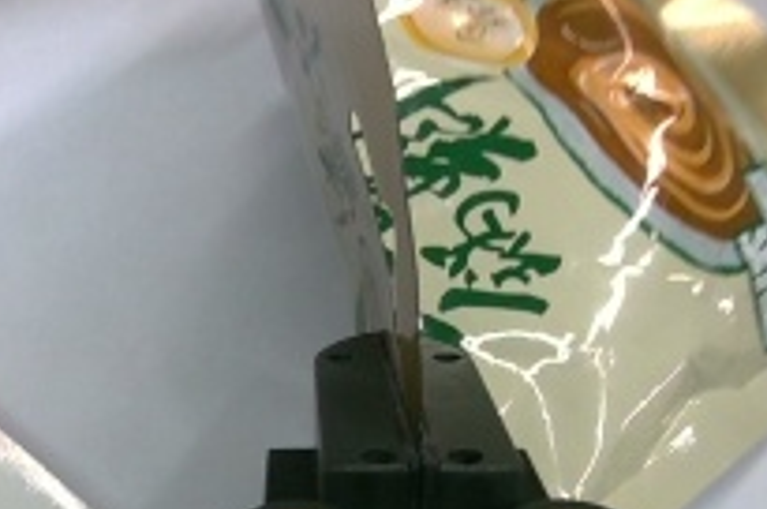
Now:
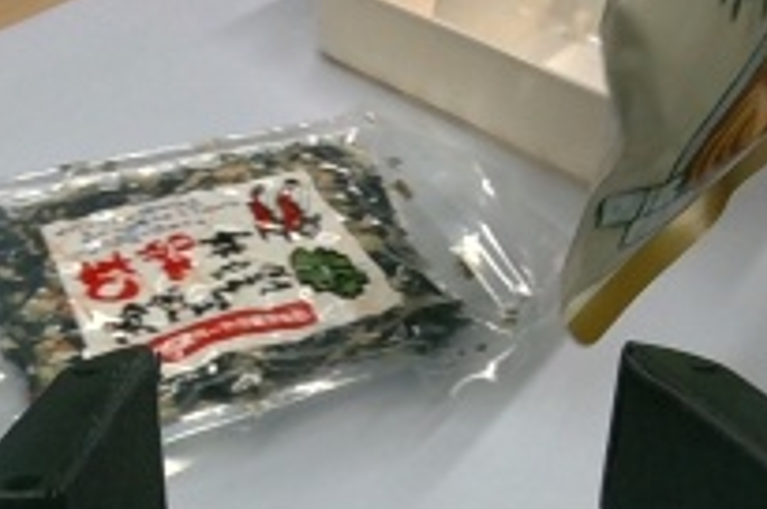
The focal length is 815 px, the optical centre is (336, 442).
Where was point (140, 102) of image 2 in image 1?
out of view
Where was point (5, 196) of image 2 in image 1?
out of view
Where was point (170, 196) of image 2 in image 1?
out of view
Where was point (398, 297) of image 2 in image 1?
out of view
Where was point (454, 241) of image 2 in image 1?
out of view
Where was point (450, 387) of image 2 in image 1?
out of view
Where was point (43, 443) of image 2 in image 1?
on the gripper
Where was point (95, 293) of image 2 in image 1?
out of view
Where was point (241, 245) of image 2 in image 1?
out of view
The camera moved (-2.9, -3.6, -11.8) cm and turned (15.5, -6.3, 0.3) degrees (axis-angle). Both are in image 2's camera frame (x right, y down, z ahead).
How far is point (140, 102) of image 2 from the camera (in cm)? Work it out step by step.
Same point in image 1: out of view, so can't triangulate
Estimated depth ≈ 41.7 cm
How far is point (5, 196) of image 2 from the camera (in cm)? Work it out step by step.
Same point in image 1: out of view, so can't triangulate
Estimated depth ≈ 34.9 cm
